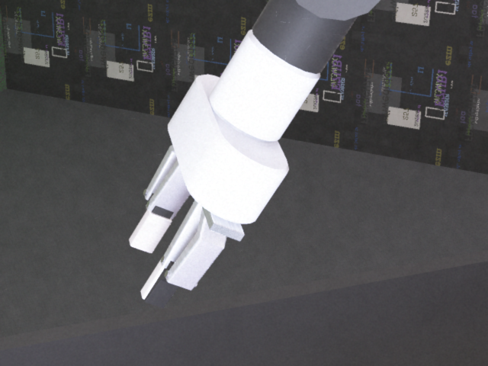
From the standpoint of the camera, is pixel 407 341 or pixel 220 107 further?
pixel 407 341

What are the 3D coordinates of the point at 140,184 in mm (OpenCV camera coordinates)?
(-329, 6, 3549)

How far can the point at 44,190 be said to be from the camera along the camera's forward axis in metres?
3.50

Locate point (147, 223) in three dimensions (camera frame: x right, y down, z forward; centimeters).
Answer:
(-6.4, 2.7, 74.5)

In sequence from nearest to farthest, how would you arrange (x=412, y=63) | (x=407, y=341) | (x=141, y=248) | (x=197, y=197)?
(x=197, y=197), (x=141, y=248), (x=407, y=341), (x=412, y=63)

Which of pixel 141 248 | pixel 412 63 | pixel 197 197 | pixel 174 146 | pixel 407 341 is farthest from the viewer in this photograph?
pixel 412 63

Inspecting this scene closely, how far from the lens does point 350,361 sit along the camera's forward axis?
1.08m

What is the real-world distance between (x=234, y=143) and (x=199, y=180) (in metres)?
0.03

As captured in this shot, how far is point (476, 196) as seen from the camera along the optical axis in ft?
11.54

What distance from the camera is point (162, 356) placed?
3.288ft

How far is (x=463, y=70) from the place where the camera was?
3.56 m

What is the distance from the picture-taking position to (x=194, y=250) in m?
0.67

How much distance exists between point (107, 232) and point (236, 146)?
2639mm

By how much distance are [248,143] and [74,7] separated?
3.49 meters

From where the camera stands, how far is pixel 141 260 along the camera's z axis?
10.198 ft

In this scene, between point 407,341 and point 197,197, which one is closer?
point 197,197

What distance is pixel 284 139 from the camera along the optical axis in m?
3.90

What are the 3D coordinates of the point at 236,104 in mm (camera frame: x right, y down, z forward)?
(-4, -47, 660)

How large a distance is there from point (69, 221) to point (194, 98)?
2.66 metres

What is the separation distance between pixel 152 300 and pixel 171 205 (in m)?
0.07

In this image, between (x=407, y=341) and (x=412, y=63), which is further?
(x=412, y=63)

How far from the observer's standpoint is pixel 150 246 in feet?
2.48

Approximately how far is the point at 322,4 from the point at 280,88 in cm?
5.7
